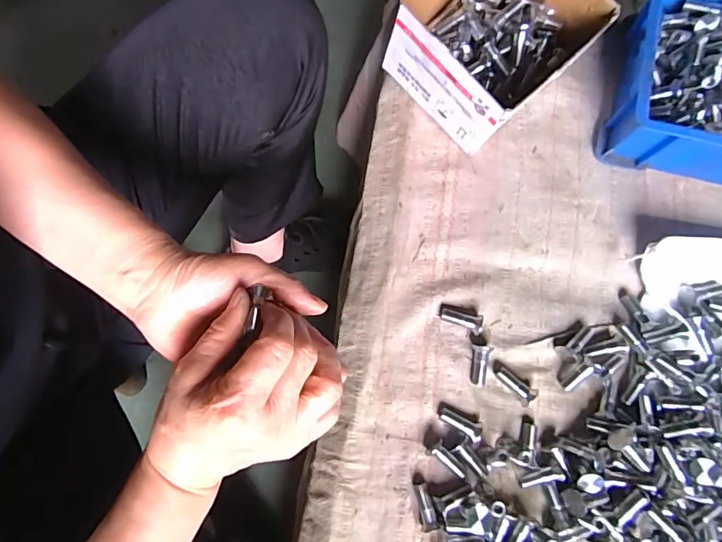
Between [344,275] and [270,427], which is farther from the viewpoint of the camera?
[344,275]

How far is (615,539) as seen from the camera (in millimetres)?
391

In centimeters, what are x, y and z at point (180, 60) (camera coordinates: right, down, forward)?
(-14.3, -16.6, 34.5)

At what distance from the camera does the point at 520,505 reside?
39.6 centimetres

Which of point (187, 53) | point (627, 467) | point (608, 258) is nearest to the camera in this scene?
point (187, 53)

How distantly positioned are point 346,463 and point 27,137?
0.33 meters

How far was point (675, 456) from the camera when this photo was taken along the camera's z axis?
0.39m

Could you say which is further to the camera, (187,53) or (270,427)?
(187,53)

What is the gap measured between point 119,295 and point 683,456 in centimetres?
44.8

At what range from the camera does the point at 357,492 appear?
1.241ft

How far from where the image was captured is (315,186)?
578mm

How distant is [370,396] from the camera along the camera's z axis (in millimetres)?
394

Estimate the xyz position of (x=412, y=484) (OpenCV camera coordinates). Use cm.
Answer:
(4.2, 17.8, 38.5)

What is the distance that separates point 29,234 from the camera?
26.0 centimetres

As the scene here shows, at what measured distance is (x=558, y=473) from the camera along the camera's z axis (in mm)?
397

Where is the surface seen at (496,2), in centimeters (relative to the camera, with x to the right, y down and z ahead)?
(12.7, -25.5, 44.5)

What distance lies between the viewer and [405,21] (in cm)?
38.3

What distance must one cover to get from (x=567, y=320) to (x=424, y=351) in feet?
0.44

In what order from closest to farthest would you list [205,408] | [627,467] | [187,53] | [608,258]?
[205,408]
[187,53]
[627,467]
[608,258]

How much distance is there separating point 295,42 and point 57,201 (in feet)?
0.69

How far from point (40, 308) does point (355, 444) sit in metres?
0.27

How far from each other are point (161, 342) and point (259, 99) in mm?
212

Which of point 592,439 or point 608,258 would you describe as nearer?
point 592,439
